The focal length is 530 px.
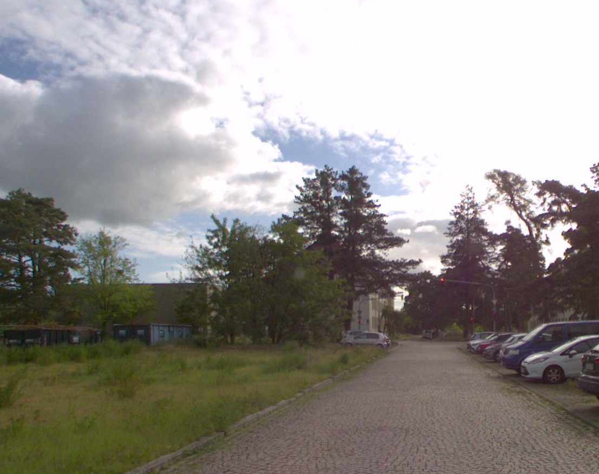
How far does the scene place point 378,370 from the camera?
2138 centimetres

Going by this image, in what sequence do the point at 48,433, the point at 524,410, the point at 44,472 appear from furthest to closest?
1. the point at 524,410
2. the point at 48,433
3. the point at 44,472

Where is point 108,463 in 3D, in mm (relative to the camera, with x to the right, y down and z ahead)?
(-2116, 2569, 6292)

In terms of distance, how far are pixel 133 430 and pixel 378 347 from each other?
31.7 meters

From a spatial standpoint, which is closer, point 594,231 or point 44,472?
point 44,472

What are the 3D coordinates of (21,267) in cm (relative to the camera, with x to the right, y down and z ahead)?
(-3203, 431, 7253)

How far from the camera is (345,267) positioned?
60.2 m

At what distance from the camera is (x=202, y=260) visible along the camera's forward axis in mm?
42756

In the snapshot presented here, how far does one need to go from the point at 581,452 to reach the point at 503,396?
6220mm

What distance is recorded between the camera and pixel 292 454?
21.8 feet

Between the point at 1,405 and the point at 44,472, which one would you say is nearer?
the point at 44,472

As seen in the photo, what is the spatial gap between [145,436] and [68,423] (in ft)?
7.24

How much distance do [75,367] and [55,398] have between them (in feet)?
37.0

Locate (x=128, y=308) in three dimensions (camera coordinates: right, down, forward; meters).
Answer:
(-20.60, 9.31, 72.27)

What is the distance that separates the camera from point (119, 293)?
73.4 meters

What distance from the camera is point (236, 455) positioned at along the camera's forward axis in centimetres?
680

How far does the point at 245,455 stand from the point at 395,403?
494 centimetres

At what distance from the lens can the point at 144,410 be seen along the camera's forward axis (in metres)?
10.6

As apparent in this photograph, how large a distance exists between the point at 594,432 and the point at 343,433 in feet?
13.4

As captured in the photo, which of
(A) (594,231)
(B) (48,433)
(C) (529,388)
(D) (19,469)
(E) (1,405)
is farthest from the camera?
(A) (594,231)

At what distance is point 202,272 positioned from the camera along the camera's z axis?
41.3 metres

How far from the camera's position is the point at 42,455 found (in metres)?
6.91

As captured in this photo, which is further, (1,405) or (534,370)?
(534,370)
